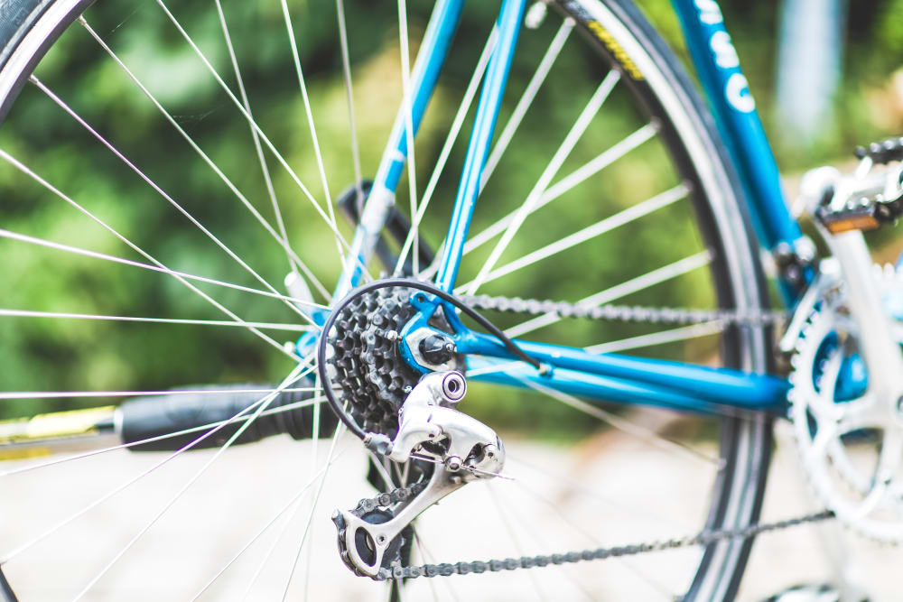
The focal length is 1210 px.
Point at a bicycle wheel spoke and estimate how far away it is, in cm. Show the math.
Pixel: (152, 183)
Opposite edges: (30, 78), (301, 313)
Size in the image = sqrt((301 - 30)^2 + (313 - 78)^2) = 359 px
Real size ≈ 27.1 cm
Distance = focal length * real size / size in the image = 1210 * 27.1 / 359 = 91.3 cm
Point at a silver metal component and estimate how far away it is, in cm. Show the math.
Pixel: (449, 468)
Opposite edges: (357, 569), (465, 382)
Size in the image = sqrt((465 - 357)^2 + (569 - 382)^2) = 216 px
Real size ≈ 16.4 cm
Distance = focal length * real size / size in the image = 1210 * 16.4 / 216 = 91.9 cm
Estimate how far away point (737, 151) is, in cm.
121.4
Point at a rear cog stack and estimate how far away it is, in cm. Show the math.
Pixel: (373, 358)
Opposite edges: (373, 430), (375, 290)
Size in the image = sqrt((375 - 373)^2 + (430 - 290)^2) = 140 px
Real size ≈ 11.0 cm
Distance = focal length * real size / size in the image = 1210 * 11.0 / 140 = 95.1 cm
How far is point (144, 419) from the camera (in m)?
1.028
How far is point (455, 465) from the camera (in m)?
0.912
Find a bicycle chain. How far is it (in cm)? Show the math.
Pixel: (600, 551)
Opposite edges: (376, 577), (784, 313)
Size in the image = sqrt((784 - 376)^2 + (577 - 313)^2) = 486 px
Real size ≈ 43.8 cm
Distance = focal length * real size / size in the image = 1210 * 43.8 / 486 = 109.0 cm
